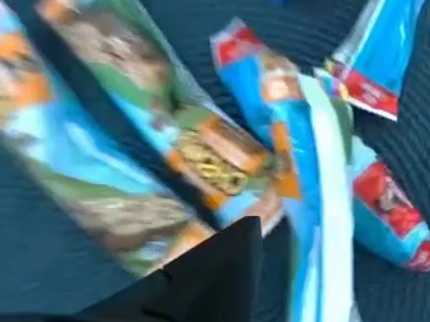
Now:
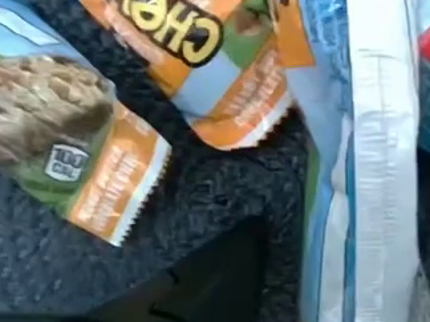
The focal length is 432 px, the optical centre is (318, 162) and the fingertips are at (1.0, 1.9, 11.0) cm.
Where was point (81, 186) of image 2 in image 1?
[161, 263]
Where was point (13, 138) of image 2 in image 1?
[131, 238]
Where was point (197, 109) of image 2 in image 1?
[229, 217]
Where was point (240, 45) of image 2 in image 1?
[257, 185]
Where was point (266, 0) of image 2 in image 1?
[273, 163]
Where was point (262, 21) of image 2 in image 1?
[269, 173]
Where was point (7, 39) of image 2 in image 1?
[125, 181]
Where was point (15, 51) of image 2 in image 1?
[132, 189]
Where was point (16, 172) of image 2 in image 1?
[125, 256]
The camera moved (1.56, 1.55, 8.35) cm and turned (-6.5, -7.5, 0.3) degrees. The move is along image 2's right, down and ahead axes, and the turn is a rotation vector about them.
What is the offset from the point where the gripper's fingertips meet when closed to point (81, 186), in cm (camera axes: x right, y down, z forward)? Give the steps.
Match in image 1: (161, 263)
Lens distortion: small
With the camera's turn undone = (161, 263) rotated by (6.5, 7.5, -0.3) degrees = (225, 210)
Disparity in x = 225 - 81 = 144 px
Pixels from centre = 225 - 318 = -93 px
Depth = (focal length × move right - pixels from centre × move ahead) / disparity = (432 × 1.56 - (-93) × 8.35) / 144 = (673.92 - (-776.55)) / 144 = 1450.47 / 144 = 10.1 cm
Right of the camera = (x - centre x) × depth / focal length = (81 - 318) × 10.1 / 432 = -5.5 cm
Down from the camera = (y - centre y) × depth / focal length = (186 - 162) × 10.1 / 432 = 0.6 cm
From the fingertips = (right, down, depth) - fingertips = (-5.5, 0.6, 10.1) - (1.0, 1.9, 11.0) = (-6.5, -1.3, -0.9) cm
If I closed now, would that point be between the fingertips? no
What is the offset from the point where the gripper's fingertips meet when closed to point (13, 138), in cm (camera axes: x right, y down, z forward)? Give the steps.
Match in image 1: (131, 238)
Lens distortion: small
With the camera's turn undone = (131, 238) rotated by (6.5, 7.5, -0.3) degrees = (197, 187)
Disparity in x = 197 - 13 = 184 px
Pixels from centre = 197 - 318 = -121 px
Depth = (focal length × move right - pixels from centre × move ahead) / disparity = (432 × 1.56 - (-121) × 8.35) / 184 = (673.92 - (-1010.35)) / 184 = 1684.27 / 184 = 9.2 cm
Right of the camera = (x - centre x) × depth / focal length = (13 - 318) × 9.2 / 432 = -6.5 cm
Down from the camera = (y - centre y) × depth / focal length = (138 - 162) × 9.2 / 432 = -0.5 cm
From the fingertips = (right, down, depth) - fingertips = (-6.5, -0.5, 9.2) - (1.0, 1.9, 11.0) = (-7.5, -2.4, -1.8) cm
If I closed now, would that point be between the fingertips? no
